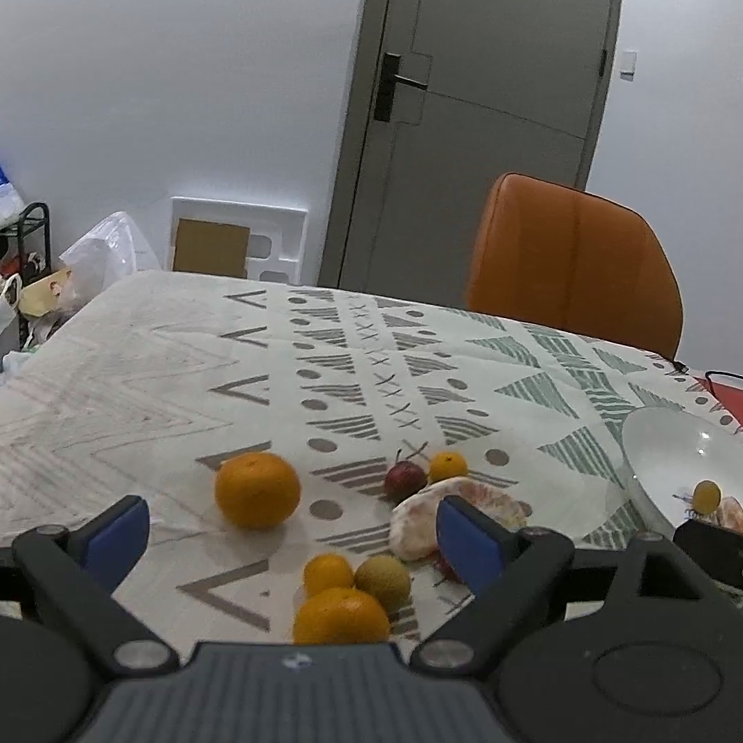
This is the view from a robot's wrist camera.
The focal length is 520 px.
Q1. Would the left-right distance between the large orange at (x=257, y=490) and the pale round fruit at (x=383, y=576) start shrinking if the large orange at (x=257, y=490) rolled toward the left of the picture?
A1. no

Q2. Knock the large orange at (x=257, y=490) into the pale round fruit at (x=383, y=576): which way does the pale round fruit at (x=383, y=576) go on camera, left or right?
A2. right

